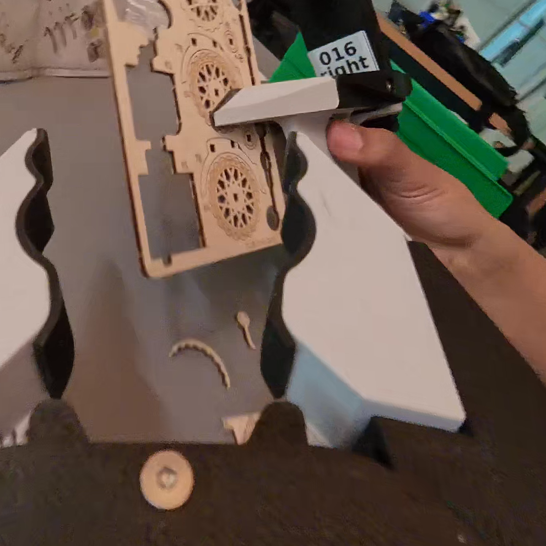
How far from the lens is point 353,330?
0.263 ft

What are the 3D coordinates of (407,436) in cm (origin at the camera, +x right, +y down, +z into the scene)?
(1.6, 2.0, 7.0)

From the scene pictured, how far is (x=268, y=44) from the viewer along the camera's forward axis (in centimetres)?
315.2

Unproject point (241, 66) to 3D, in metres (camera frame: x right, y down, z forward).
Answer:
(-0.014, -0.093, 0.186)

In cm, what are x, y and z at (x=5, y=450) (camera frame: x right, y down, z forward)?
(-3.2, 2.1, 5.2)

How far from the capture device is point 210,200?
6.46 inches

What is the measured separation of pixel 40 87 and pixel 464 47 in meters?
1.647

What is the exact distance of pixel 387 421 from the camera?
0.233ft

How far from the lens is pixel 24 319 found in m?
0.069

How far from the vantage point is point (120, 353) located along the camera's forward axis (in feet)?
0.666

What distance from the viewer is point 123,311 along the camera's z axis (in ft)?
0.708

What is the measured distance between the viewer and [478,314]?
0.088 metres

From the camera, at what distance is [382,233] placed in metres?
0.099
